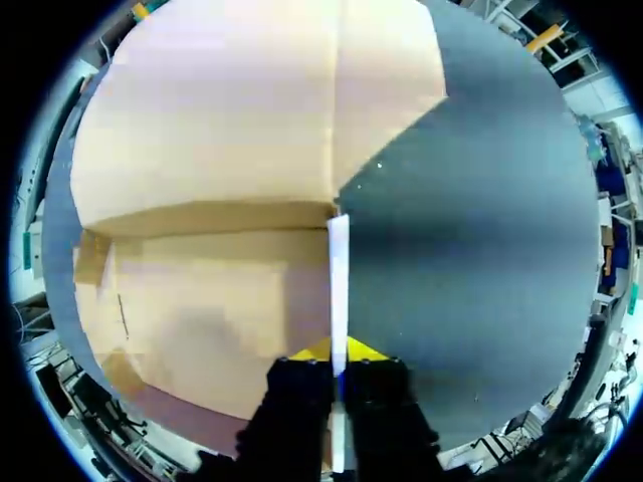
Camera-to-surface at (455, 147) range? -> Around 0.117 m
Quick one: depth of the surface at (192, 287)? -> Around 0.114 m
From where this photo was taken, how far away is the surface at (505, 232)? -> Around 0.124 m
